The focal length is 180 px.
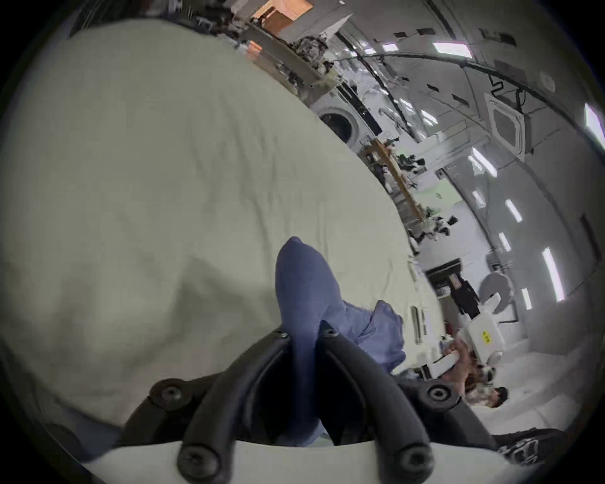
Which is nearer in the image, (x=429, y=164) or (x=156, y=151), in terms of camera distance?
(x=156, y=151)

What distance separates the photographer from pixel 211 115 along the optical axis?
21.4 centimetres

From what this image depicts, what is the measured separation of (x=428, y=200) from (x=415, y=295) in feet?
16.918

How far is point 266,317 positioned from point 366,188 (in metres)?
0.749

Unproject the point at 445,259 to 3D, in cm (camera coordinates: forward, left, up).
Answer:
(395.8, -396.8, -46.0)

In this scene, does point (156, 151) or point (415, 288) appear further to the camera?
point (415, 288)

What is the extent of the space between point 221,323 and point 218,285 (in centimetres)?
3.6

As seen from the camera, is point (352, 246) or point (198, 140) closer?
point (198, 140)

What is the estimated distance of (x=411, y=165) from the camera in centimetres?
364.4

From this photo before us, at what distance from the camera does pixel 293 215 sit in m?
0.281

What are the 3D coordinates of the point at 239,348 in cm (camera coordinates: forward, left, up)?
(14.3, 6.0, -9.9)

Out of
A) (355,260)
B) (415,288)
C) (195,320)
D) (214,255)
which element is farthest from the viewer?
(415,288)

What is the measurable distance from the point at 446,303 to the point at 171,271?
13.516 ft

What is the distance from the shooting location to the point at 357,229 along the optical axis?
464mm

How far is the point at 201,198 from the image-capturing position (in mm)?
168

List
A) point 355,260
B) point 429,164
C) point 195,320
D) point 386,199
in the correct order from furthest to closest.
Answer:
point 429,164 > point 386,199 > point 355,260 > point 195,320

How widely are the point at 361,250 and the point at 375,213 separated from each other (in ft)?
1.062

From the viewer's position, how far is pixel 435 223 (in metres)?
3.481

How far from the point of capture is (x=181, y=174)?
155 millimetres

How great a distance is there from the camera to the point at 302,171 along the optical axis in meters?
0.360

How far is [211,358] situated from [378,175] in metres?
4.843

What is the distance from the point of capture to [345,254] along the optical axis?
36.3 centimetres

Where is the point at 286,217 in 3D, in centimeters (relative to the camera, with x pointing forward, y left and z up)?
(26.6, 2.5, 3.8)
